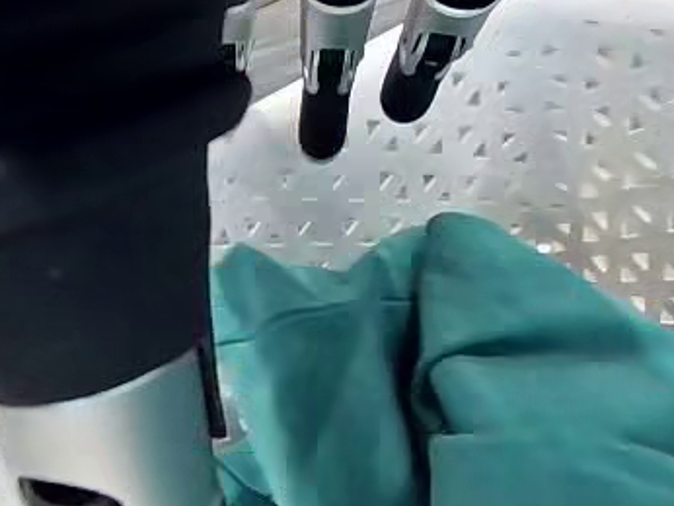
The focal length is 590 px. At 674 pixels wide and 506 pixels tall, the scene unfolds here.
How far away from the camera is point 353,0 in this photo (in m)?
0.118

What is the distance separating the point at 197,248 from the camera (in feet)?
0.182

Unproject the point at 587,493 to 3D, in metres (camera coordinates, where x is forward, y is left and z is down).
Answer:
(0.102, -0.039, 0.039)

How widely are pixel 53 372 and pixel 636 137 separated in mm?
170

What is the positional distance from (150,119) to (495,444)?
91 millimetres

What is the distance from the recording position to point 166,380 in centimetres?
5.7

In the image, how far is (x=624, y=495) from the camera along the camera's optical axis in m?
0.101

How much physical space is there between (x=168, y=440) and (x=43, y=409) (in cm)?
1.4

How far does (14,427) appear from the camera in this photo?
0.174ft

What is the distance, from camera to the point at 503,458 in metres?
0.109

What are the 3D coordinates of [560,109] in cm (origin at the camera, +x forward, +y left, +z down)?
(18.9, -6.5, -4.3)

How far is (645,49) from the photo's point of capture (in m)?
0.154

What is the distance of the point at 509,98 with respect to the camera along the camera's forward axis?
190 millimetres

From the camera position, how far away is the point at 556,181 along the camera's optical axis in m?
0.209

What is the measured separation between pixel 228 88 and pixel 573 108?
0.518 ft

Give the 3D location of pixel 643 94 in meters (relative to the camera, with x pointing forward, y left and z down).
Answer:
(0.163, -0.075, -0.040)
